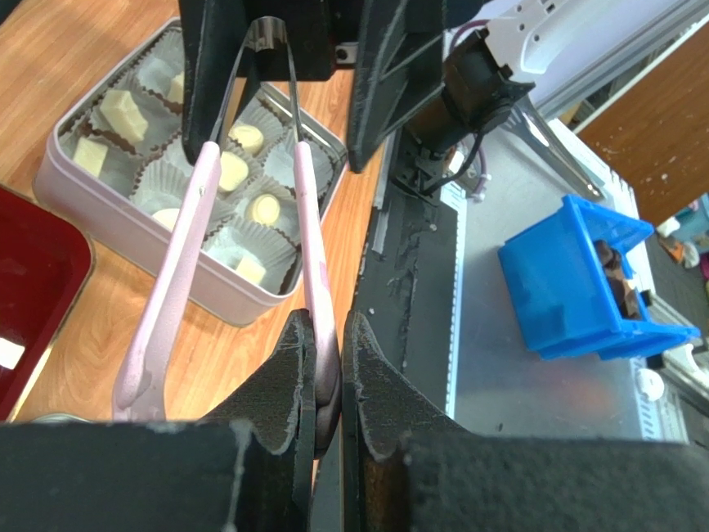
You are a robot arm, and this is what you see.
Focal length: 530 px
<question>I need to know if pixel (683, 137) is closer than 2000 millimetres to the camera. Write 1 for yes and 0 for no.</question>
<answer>0</answer>
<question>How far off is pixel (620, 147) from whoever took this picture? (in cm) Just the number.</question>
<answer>245.3</answer>
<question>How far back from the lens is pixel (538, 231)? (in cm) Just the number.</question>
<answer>60.8</answer>
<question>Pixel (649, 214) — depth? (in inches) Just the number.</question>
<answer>104.7</answer>
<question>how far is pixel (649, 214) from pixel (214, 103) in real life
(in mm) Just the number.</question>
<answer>2875</answer>
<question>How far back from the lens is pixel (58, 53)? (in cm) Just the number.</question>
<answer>39.0</answer>
